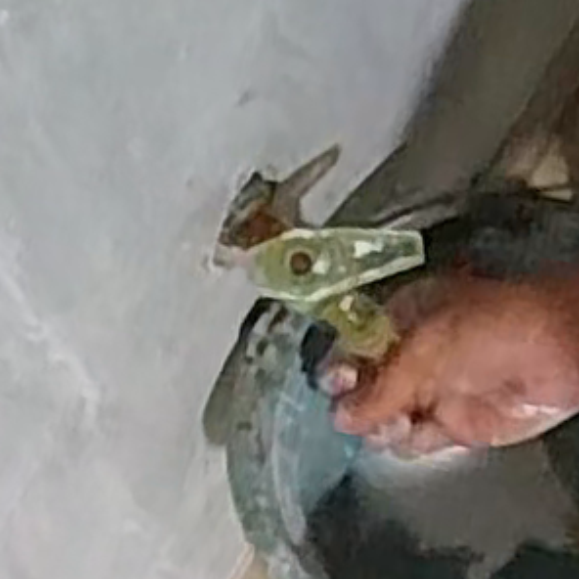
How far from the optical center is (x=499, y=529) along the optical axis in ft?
2.492

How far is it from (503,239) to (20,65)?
398 millimetres

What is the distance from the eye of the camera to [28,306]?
42.5cm

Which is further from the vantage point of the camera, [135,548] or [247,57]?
[135,548]

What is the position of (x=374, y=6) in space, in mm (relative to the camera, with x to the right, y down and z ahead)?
(38, -126, 578)

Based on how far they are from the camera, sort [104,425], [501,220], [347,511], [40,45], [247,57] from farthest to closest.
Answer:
[347,511]
[501,220]
[104,425]
[247,57]
[40,45]

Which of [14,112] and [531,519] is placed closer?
[14,112]

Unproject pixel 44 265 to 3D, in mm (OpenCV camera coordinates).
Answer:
(-76, -8, 417)

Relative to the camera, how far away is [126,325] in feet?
1.697

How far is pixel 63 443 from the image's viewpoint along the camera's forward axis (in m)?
0.527

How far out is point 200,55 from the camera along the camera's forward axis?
1.429 feet

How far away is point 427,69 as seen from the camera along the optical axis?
0.712m

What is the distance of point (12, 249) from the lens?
393mm

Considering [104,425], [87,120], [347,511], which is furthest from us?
[347,511]

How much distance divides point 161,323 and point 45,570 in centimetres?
12.2

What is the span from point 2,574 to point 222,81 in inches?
8.60

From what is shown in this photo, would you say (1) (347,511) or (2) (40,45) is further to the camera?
(1) (347,511)

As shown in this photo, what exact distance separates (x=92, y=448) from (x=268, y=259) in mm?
111

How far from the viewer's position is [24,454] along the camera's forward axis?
0.489 metres

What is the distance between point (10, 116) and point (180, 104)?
10.5 centimetres

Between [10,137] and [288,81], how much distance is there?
0.191m

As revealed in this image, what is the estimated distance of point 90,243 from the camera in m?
0.441

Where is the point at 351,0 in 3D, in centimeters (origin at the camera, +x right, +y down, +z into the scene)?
(2.6, -12.2, 54.5)
